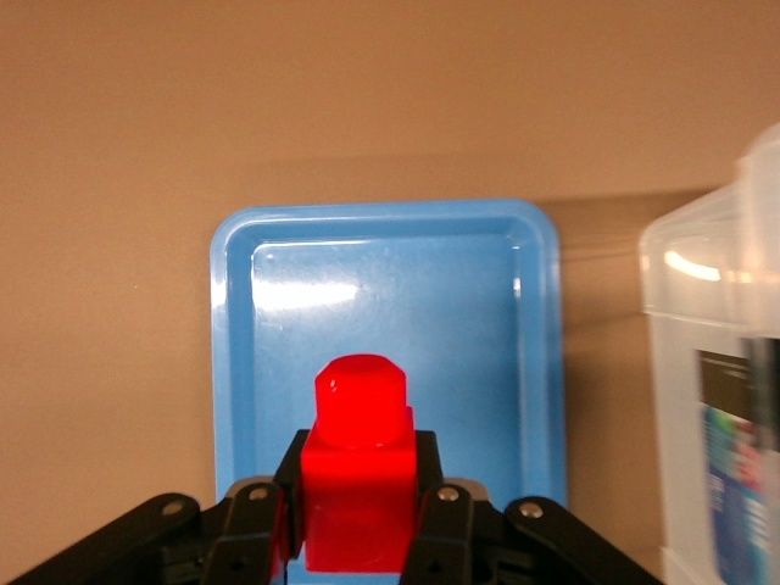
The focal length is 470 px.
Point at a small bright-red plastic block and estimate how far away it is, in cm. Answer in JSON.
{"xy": [358, 457], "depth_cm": 12.5}
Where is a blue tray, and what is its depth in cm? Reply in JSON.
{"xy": [443, 287], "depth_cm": 38.2}
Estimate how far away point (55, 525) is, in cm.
38.5
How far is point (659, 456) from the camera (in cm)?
37.9
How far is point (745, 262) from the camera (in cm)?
22.9
